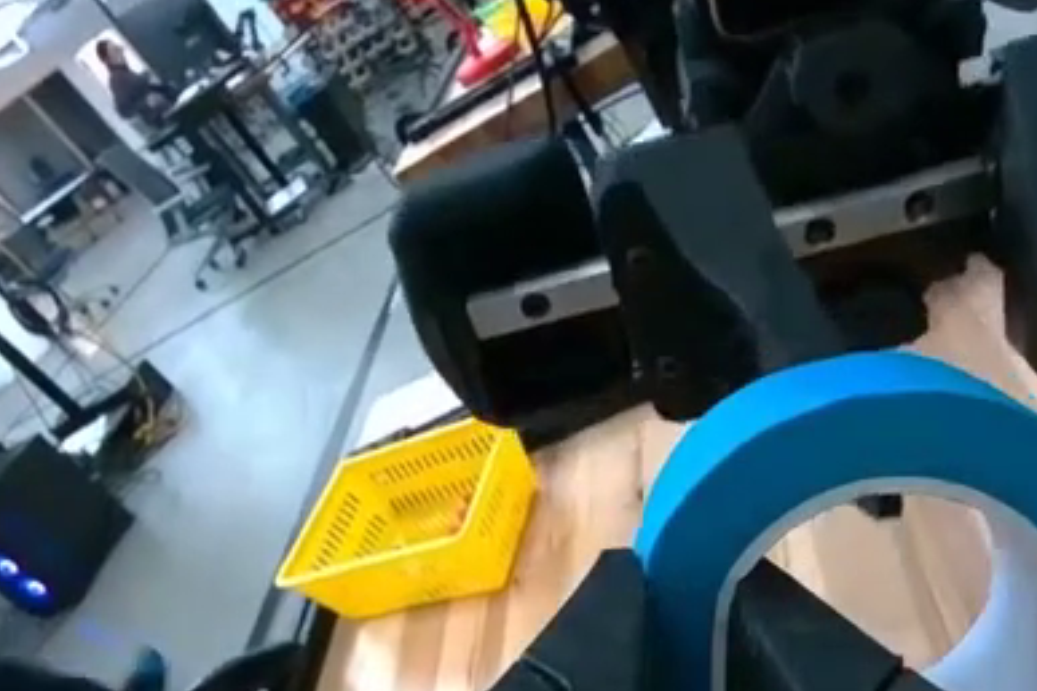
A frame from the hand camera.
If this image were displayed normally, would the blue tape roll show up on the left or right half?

right

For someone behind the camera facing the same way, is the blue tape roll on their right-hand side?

yes

